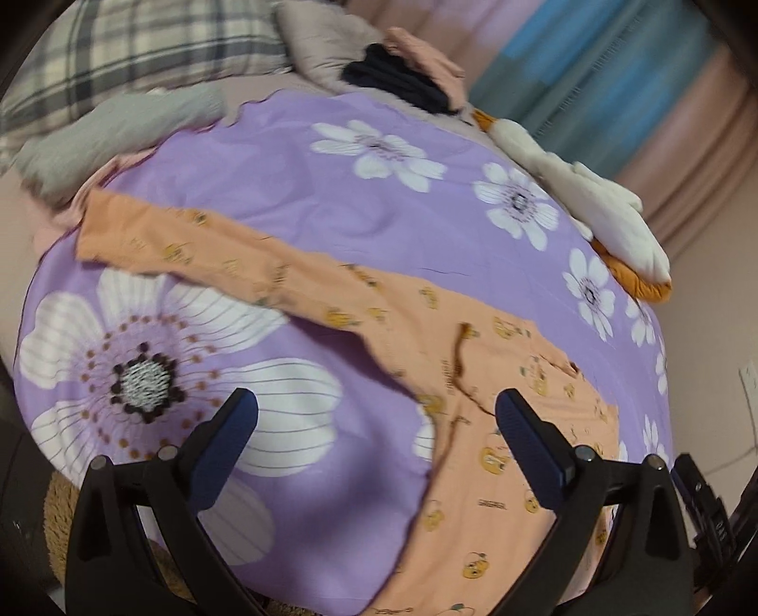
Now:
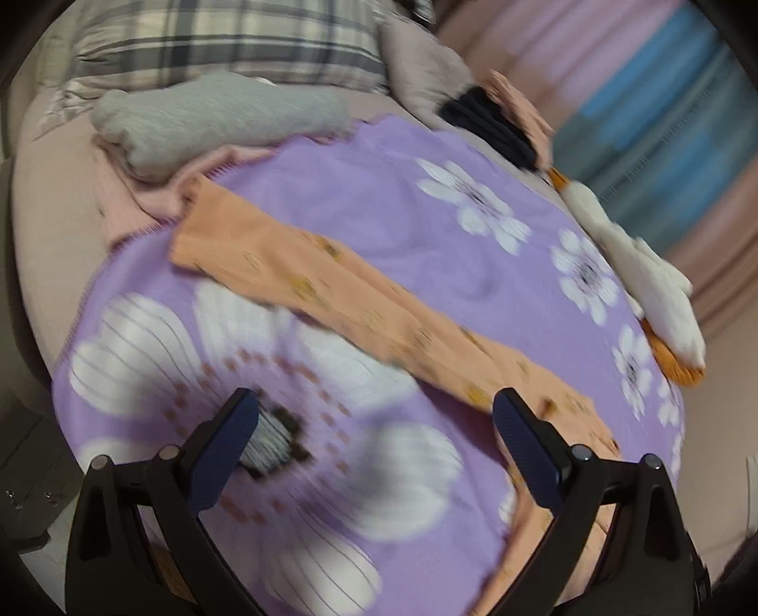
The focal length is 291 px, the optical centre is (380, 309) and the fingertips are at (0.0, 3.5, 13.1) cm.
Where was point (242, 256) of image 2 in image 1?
[129, 241]
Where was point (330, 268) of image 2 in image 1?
[195, 232]
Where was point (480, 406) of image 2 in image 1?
[341, 327]
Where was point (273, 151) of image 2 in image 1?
[152, 151]
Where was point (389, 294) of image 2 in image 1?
[252, 244]
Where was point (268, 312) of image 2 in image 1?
[152, 280]
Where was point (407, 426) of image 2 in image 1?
[275, 356]
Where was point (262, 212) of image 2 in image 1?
[146, 203]
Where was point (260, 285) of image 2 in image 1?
[145, 261]
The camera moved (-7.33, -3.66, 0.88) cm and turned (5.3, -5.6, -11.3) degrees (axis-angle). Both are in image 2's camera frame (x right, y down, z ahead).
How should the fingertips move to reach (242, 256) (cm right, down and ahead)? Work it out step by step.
Match in image 1: (129, 241)
Lens distortion: too large to triangulate
Estimated depth ~ 16.9 cm
Right of the camera ~ -8.8 cm
Down from the camera ~ -3.4 cm
Offset = (right, down, depth) - fingertips = (-8.8, -3.4, 16.9) - (0.0, 3.5, 13.1) = (-8.8, -6.9, 3.8) cm
Between the fingers? no
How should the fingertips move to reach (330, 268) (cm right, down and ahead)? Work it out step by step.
Match in image 1: (195, 232)
Lens distortion: too large to triangulate
Estimated depth ~ 18.6 cm
Right of the camera = (x - centre x) * depth / focal length = (330 - 380) * 18.6 / 291 = -3.2 cm
Down from the camera = (y - centre y) * depth / focal length = (268 - 309) * 18.6 / 291 = -2.6 cm
Offset = (right, down, depth) - fingertips = (-3.2, -2.6, 18.6) - (0.0, 3.5, 13.1) = (-3.2, -6.1, 5.5) cm
Between the fingers? no
